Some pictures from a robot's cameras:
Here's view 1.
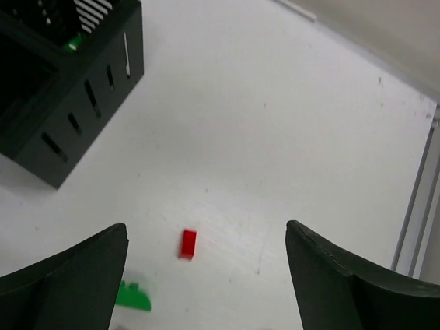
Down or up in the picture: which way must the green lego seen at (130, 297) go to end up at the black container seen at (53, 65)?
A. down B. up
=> B
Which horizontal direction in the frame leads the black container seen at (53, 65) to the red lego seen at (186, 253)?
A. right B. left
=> A
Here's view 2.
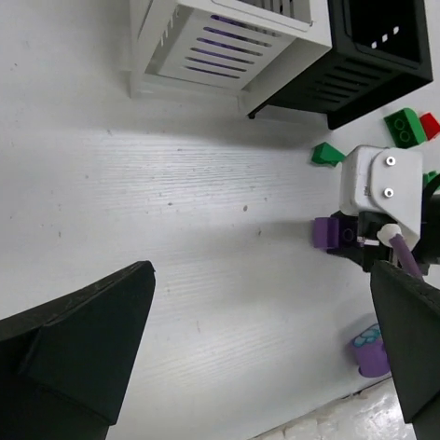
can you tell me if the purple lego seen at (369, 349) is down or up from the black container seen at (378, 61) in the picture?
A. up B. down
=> B
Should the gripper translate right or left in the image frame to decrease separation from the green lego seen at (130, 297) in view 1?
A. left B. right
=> A
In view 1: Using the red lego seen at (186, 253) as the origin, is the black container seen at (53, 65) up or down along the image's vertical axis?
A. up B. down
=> A
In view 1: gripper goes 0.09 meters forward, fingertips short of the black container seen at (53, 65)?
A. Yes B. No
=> A
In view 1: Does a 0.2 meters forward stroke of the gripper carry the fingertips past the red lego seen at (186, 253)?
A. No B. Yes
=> B
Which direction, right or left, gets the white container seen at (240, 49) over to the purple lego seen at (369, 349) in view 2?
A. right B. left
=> A
